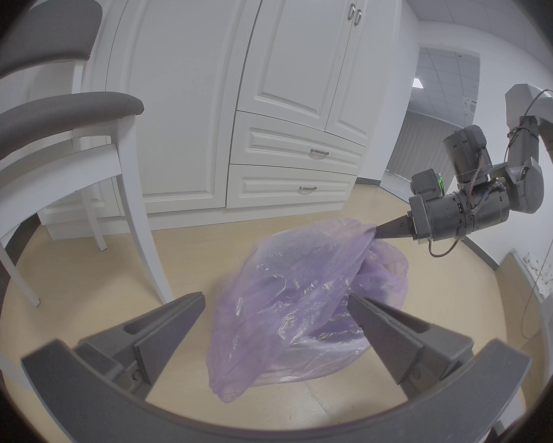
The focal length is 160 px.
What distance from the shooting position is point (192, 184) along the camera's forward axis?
50.7cm

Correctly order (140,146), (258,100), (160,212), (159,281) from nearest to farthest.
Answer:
1. (159,281)
2. (140,146)
3. (258,100)
4. (160,212)

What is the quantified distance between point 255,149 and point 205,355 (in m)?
0.622

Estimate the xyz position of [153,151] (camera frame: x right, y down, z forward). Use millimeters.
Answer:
(-371, -209, 383)

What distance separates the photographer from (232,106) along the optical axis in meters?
0.419

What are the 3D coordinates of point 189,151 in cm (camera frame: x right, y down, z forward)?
(-27.6, -21.9, 44.0)

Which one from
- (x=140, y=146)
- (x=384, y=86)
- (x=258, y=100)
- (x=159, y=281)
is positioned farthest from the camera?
(x=384, y=86)

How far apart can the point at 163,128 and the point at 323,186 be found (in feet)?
2.460

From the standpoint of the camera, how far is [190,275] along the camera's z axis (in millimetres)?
430

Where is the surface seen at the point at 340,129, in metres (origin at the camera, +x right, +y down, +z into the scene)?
(0.306, -0.436, 0.664)

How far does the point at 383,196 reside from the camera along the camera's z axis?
5.927 ft

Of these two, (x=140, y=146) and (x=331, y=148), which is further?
(x=331, y=148)

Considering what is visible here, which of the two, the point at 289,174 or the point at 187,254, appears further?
the point at 289,174

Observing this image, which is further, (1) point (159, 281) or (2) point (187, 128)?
(2) point (187, 128)

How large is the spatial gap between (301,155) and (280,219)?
0.326 metres

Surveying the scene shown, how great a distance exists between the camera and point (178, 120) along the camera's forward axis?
14.63 inches

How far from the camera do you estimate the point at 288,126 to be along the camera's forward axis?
1.781 ft

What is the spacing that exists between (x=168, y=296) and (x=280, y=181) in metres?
0.572

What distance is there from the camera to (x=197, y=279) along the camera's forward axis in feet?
1.397

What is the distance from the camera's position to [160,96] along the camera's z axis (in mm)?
304

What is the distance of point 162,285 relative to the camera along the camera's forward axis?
0.272 m

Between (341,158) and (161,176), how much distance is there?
31.87 inches

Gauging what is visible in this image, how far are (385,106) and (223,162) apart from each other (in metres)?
2.101
